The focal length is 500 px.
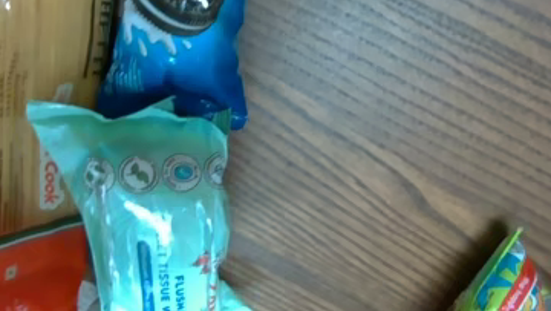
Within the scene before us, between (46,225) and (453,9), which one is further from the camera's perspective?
(453,9)

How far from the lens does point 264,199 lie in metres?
0.24

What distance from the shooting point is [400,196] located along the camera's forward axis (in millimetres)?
247

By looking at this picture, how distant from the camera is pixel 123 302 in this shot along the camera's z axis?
198 mm

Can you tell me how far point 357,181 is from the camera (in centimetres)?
24.2

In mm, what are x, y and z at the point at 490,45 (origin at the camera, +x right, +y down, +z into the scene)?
(100, -51, 229)

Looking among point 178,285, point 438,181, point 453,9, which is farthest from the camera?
point 438,181

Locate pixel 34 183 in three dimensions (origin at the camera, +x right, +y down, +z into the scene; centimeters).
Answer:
(-9.0, 1.0, 18.8)

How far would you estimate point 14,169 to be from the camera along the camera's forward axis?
7.13 inches

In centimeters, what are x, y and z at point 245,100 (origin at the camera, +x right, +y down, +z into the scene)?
(-1.3, -2.5, 22.5)

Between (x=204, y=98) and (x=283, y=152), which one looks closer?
(x=204, y=98)

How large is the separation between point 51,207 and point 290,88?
111 millimetres

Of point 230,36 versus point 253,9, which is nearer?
point 230,36

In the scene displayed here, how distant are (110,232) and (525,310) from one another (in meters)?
0.20

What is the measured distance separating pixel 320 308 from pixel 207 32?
155 millimetres

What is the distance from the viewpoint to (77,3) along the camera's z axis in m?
0.18

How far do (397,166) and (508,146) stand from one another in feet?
0.19

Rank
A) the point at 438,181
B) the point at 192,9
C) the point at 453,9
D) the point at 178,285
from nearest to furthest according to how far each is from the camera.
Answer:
1. the point at 192,9
2. the point at 178,285
3. the point at 453,9
4. the point at 438,181

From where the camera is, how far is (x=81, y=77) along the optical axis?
188mm

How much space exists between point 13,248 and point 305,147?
0.421 ft

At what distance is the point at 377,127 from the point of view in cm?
23.5

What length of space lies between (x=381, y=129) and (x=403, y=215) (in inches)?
1.85

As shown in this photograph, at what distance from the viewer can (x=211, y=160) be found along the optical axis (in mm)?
191
